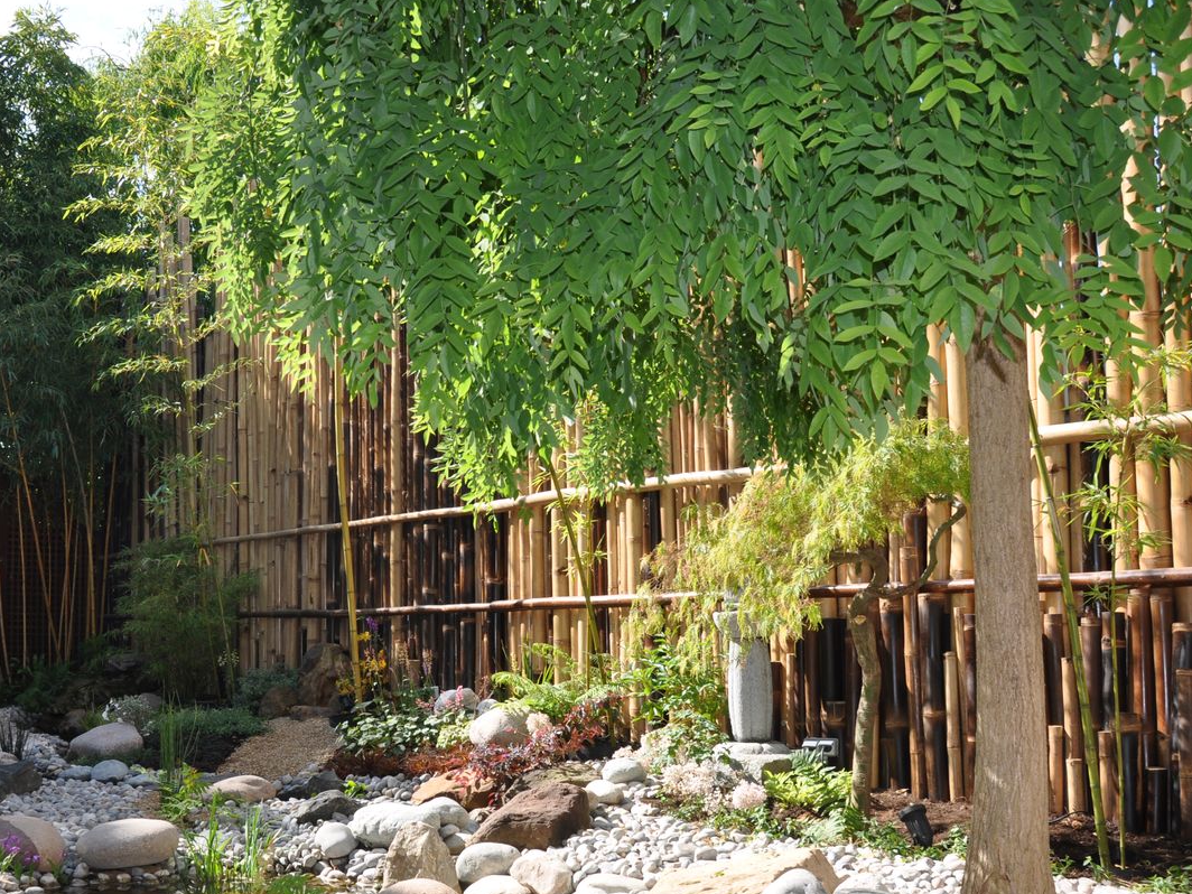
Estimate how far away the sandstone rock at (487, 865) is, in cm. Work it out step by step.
Endpoints: (455, 868), (518, 851)
True size ≈ 26.1 cm
Size in the image = √((518 - 455)² + (868 - 851)²) = 65 px
Focal length ≈ 1260 px
Depth = focal length · true size / size in the image = 1260 · 26.1 / 65 = 505.9 cm
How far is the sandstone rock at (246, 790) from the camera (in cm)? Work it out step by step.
Endpoints: (209, 788), (275, 788)
True size ≈ 34.3 cm
Size in the image = 275 - 209 = 66 px
Depth = focal length · true size / size in the image = 1260 · 34.3 / 66 = 654.8 cm
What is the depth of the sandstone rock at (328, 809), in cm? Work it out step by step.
Endpoints: (295, 817), (359, 800)
True size ≈ 32.2 cm
Size in the image = √((359 - 295)² + (817 - 800)²) = 66 px
Depth = focal length · true size / size in the image = 1260 · 32.2 / 66 = 614.7 cm
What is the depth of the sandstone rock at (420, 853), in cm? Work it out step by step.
Endpoints: (381, 868), (455, 867)
True size ≈ 28.6 cm
Size in the image = √((455 - 381)² + (868 - 867)²) = 74 px
Depth = focal length · true size / size in the image = 1260 · 28.6 / 74 = 487.0 cm
